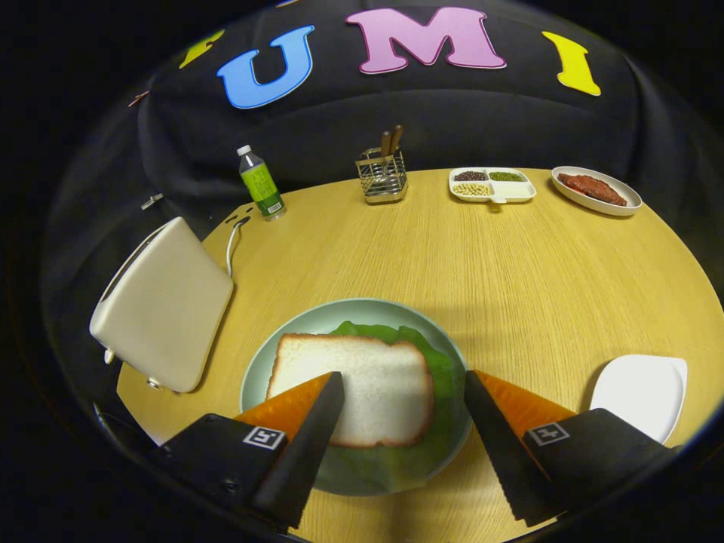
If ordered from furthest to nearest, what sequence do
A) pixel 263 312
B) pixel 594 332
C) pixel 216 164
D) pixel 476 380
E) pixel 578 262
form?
pixel 216 164, pixel 263 312, pixel 578 262, pixel 594 332, pixel 476 380

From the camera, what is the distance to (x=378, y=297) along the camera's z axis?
0.278 meters

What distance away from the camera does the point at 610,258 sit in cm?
19.7

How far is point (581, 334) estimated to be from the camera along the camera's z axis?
0.514ft

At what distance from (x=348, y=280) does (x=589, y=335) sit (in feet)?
0.939

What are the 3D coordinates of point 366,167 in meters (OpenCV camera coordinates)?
(0.002, -0.215, 0.409)

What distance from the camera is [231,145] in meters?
0.611

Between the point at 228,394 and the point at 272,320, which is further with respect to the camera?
the point at 272,320

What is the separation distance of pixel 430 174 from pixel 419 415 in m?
0.543

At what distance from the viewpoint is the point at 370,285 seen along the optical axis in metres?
0.296

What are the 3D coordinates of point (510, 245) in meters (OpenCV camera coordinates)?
(0.189, -0.041, 0.277)

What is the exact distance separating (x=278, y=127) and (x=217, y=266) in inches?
19.94

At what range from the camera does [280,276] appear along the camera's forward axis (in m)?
0.361

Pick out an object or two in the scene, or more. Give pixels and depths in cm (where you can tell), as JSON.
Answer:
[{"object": "wire utensil rack", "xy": [382, 178]}, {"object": "round yellow wooden table", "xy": [520, 286], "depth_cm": 22.7}]

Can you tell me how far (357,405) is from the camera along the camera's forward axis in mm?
152

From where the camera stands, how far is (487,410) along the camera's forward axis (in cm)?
9.0

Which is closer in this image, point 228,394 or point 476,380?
point 476,380

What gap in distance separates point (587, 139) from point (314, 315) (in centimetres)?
79.2
